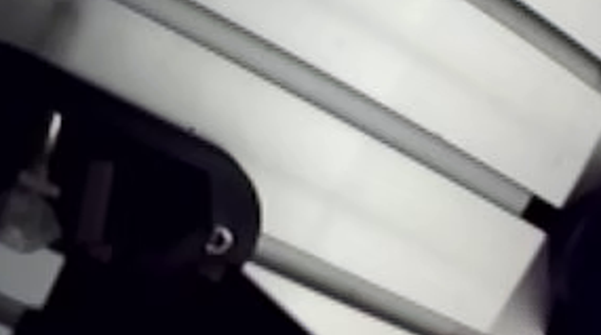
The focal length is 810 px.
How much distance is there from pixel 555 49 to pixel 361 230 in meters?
0.089

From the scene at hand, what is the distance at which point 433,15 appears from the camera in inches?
9.29

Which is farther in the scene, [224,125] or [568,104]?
[568,104]

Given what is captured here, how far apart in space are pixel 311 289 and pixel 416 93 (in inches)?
2.67

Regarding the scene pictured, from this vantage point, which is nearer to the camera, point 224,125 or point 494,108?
point 224,125

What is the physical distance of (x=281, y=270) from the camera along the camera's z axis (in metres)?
0.251

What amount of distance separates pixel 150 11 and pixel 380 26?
0.066m

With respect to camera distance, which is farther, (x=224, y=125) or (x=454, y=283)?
(x=454, y=283)

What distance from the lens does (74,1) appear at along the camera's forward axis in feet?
0.677

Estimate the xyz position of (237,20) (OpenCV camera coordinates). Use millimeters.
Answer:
(-17, -41, 220)

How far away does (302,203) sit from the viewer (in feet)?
0.788

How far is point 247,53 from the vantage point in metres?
0.230

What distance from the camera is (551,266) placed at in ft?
0.883

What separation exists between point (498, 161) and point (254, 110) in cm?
8.3

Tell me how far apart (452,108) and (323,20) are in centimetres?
5.0

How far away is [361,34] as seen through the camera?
23.1 cm

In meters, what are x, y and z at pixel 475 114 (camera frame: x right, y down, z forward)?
(0.055, -0.016, 0.248)

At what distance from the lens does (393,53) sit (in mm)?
235

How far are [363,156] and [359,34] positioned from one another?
37 mm

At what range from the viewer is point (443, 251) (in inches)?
10.18

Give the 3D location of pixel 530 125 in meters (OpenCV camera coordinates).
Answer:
(0.075, -0.013, 0.255)
